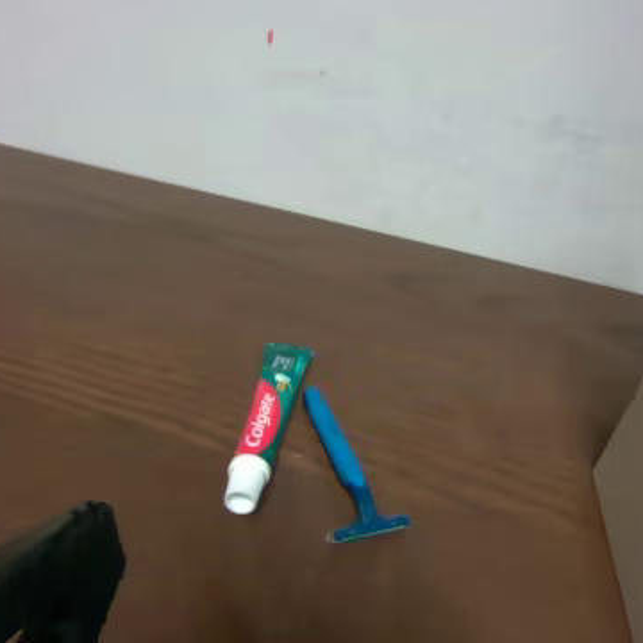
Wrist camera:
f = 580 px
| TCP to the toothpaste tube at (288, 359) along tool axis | 10 inches |
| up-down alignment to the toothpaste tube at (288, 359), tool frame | down by 5 inches |
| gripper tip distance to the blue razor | 8 inches |
